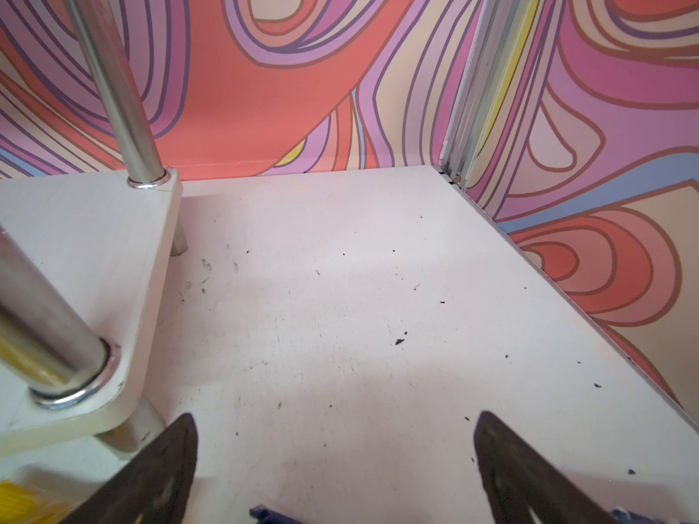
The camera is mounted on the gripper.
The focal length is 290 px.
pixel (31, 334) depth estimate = 0.088 m
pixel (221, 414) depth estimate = 0.170 m
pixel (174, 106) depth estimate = 0.340 m
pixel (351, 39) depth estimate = 0.351 m
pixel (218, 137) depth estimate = 0.371 m
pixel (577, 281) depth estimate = 0.325 m
